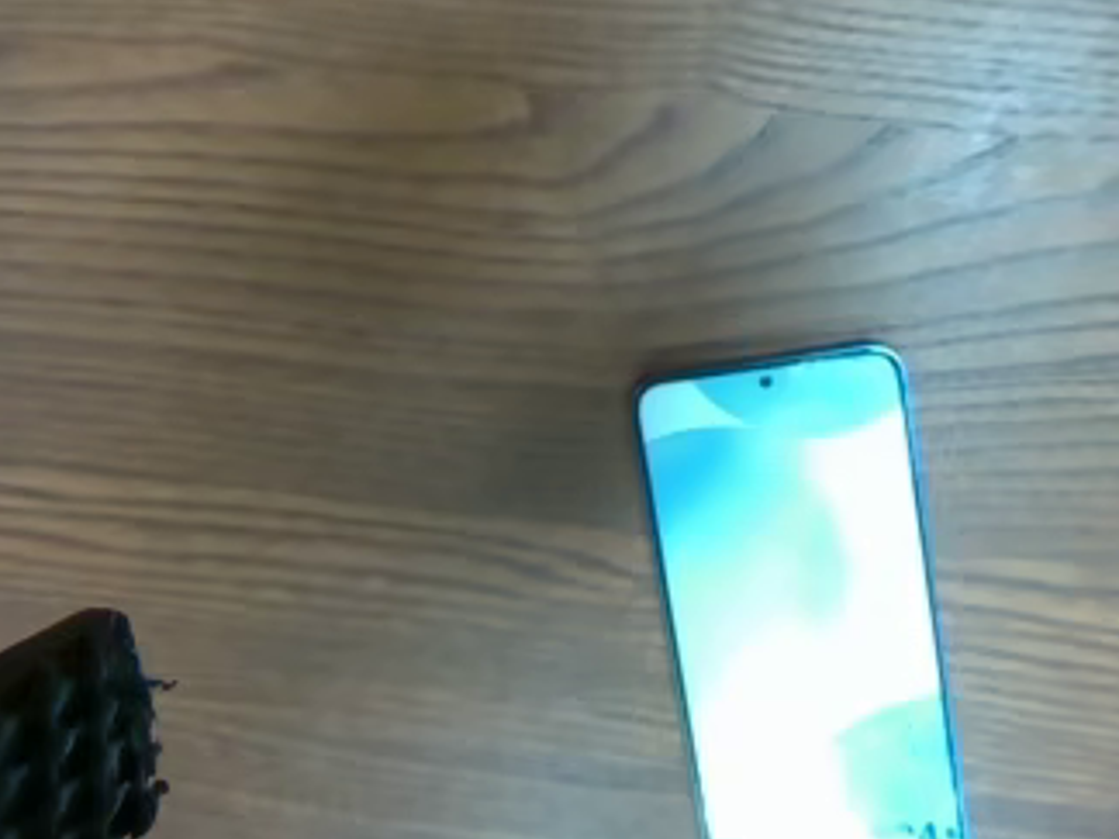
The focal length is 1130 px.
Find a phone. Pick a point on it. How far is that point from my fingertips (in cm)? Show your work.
Where the fingertips would meet: pixel (679, 671), depth: about 9.5 cm
Phone: pixel (775, 433), depth: about 30.9 cm
Forward = object depth - fingertip depth = 30.9 - 9.5 = 21.4 cm
Right of the fingertips: about 2.4 cm
Down from the fingertips: about 1.0 cm
Distance = sqrt(forward^2 + right^2 + down^2) = sqrt(21.4^2 + 2.4^2 + 1.0^2) = 21.6 cm
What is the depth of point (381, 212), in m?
0.315
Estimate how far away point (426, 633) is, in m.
0.328
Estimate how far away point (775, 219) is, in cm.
31.2
